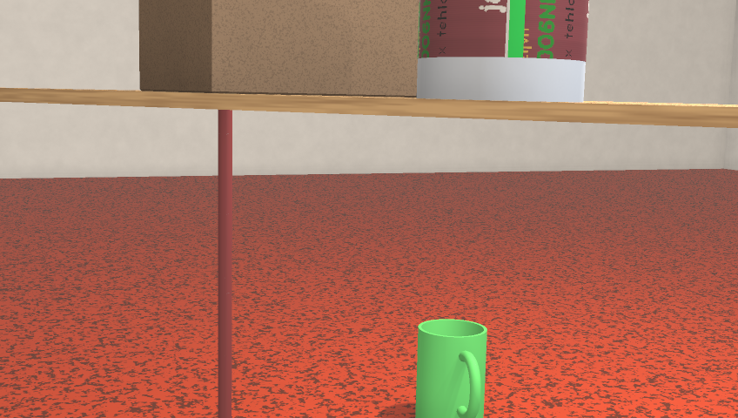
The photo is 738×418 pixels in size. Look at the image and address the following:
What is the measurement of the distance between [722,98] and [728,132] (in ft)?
0.528

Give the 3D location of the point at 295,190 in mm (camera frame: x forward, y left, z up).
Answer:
(2812, 235, 60)

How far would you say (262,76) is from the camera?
14.42 inches

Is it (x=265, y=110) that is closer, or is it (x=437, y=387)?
(x=265, y=110)

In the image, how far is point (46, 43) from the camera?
9.693 feet

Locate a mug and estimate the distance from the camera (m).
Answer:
(451, 369), 0.810 m

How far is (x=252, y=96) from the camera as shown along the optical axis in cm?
33.6

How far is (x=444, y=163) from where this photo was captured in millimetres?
3576

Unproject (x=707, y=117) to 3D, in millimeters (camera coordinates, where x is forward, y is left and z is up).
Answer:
(263, -101, 27)

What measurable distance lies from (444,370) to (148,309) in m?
0.586

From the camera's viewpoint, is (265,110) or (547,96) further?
(265,110)

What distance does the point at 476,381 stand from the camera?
0.778 meters

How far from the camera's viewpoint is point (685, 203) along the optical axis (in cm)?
270.5

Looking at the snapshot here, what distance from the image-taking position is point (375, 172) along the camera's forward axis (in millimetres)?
3467

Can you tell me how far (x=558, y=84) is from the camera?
0.313 meters

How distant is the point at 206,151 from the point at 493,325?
2164mm

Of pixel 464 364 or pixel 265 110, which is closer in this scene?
pixel 265 110

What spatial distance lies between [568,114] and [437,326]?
60.3 cm
